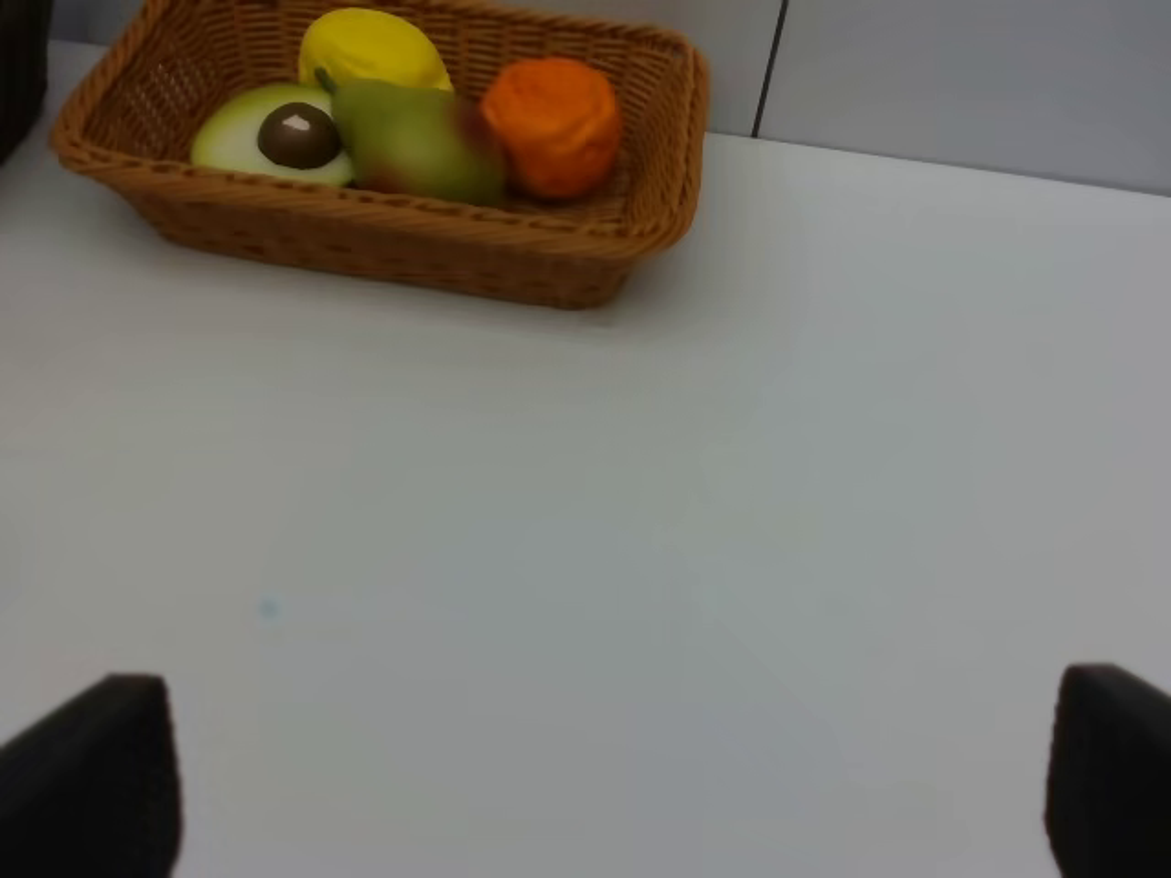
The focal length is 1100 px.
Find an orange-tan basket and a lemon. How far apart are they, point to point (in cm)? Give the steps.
Orange-tan basket: at (368, 240), depth ~ 51.4 cm
Lemon: at (376, 44), depth ~ 56.1 cm
Gap across the image ~ 10.7 cm
Depth gap = 56.1 - 51.4 = 4.7 cm
Distance = sqrt(gap across the image**2 + depth gap**2) = sqrt(10.7**2 + 4.7**2) = 11.7 cm
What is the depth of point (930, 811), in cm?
39.2
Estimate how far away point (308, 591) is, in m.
0.431
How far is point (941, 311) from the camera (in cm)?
57.7
